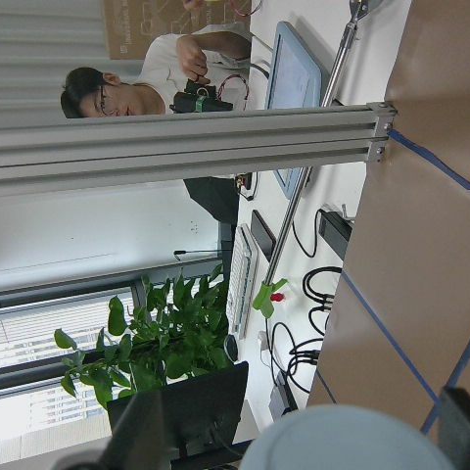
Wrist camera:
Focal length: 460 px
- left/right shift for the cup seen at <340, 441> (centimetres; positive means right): 0.8
